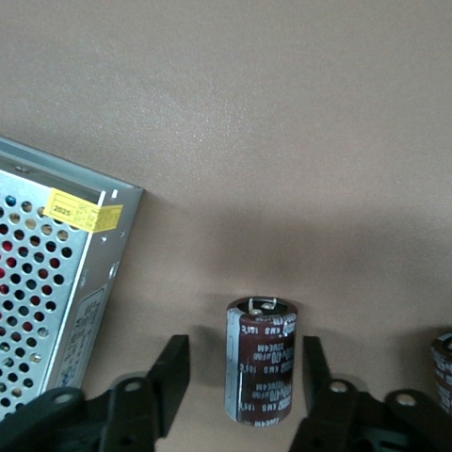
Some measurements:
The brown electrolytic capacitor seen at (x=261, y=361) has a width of 0.028 m.
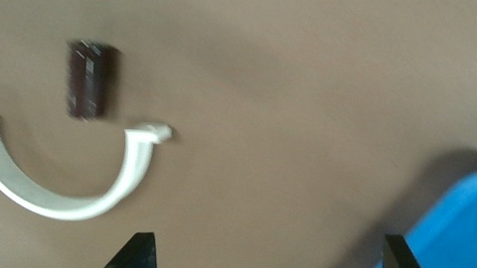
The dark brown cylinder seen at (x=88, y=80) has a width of 0.037 m.
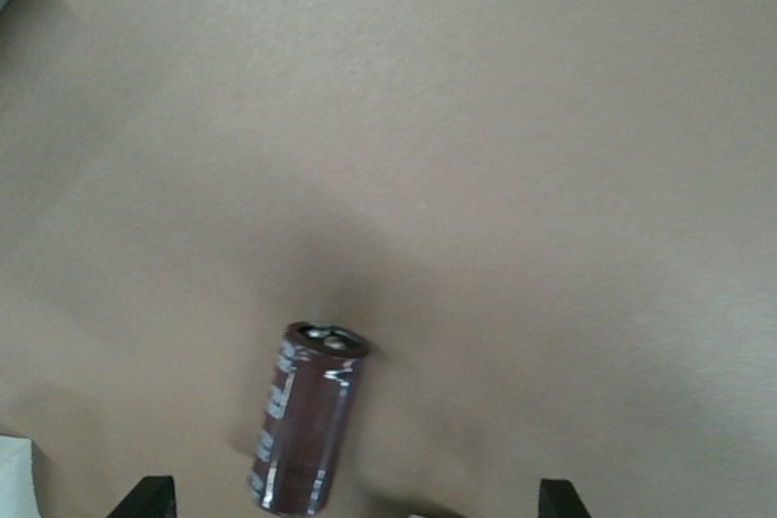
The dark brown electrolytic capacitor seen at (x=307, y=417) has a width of 0.028 m.
